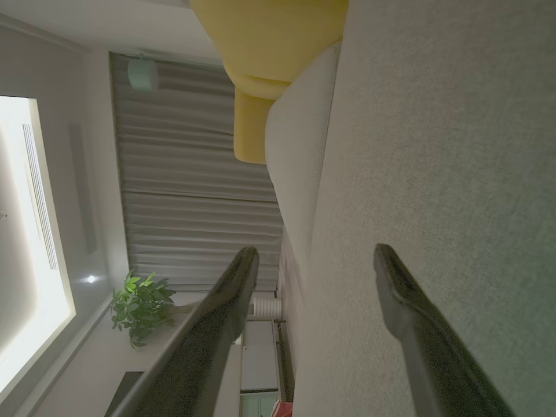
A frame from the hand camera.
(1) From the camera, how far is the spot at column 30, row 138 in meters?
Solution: It's about 2.61 m away.
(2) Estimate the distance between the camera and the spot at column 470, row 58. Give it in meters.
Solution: Somewhere near 0.13 m.
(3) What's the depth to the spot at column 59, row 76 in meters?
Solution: Its depth is about 3.05 m.
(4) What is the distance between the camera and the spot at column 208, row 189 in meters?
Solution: It's about 3.89 m away.
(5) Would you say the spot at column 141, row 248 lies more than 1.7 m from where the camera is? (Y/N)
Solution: Y
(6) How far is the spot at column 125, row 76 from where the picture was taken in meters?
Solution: Its depth is about 3.49 m.
